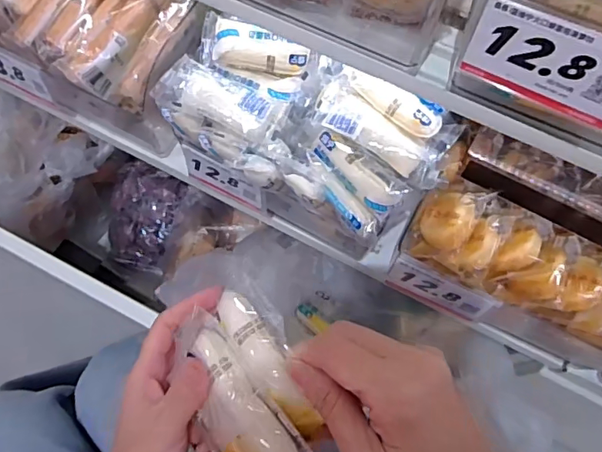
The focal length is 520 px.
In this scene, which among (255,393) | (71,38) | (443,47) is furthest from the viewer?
(71,38)

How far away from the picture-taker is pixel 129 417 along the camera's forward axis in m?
0.332

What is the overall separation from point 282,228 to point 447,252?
210mm

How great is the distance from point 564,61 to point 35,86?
55.0 centimetres

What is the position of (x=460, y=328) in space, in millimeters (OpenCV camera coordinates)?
(185, 119, 606)

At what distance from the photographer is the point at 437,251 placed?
477 mm

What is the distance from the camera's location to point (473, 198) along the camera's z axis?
1.566 ft

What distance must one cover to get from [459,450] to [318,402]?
7.2 cm

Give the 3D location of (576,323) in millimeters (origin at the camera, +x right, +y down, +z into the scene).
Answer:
(252, 89, 482)

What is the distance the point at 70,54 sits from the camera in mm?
535

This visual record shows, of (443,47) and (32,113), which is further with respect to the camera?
(32,113)

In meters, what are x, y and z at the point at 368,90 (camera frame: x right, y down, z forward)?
(0.058, -0.118, 0.452)

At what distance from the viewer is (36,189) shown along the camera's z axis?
756 millimetres

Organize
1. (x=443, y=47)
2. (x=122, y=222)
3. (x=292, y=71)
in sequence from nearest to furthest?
(x=443, y=47)
(x=292, y=71)
(x=122, y=222)

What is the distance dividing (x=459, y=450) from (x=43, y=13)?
0.591 metres

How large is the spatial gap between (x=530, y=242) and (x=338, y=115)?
0.207m

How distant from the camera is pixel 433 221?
48.9cm

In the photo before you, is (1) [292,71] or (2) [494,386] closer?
(1) [292,71]

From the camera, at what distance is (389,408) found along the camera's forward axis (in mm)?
244

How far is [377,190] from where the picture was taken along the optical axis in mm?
455

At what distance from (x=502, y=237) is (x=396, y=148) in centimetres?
13.2

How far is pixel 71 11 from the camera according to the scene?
57.0 cm
